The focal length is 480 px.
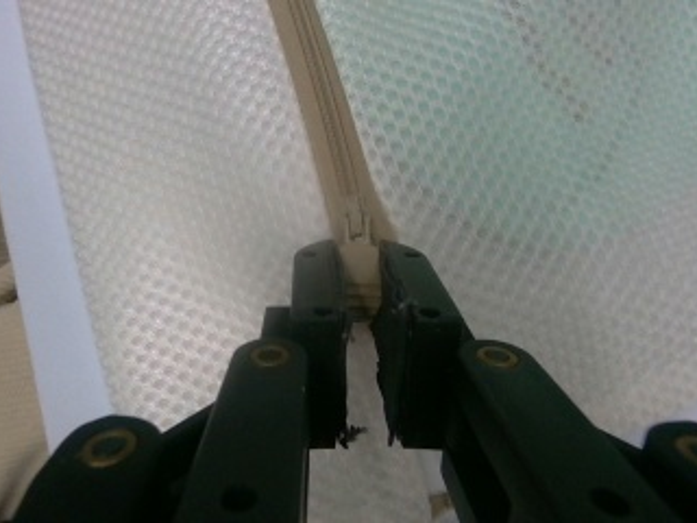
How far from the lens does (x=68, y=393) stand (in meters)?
0.132

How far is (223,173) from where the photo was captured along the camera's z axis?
0.471 feet

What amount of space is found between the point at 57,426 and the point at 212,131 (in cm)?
9.9

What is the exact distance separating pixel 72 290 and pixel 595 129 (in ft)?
0.559

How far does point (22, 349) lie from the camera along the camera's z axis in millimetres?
198

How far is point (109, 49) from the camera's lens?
0.147m

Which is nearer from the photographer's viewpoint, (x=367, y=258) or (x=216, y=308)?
(x=367, y=258)

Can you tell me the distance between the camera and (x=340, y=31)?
0.150 metres

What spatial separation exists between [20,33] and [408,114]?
0.429 feet

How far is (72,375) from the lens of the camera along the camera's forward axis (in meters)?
0.133

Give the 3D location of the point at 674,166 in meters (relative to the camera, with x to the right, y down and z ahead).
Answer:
(0.102, -0.030, 0.157)

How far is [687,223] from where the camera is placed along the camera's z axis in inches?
6.10

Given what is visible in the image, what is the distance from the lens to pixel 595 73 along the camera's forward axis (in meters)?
0.158

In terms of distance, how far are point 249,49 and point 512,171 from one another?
0.298 ft

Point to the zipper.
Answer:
(321, 99)

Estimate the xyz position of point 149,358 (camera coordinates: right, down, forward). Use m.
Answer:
(-0.058, 0.028, 0.133)
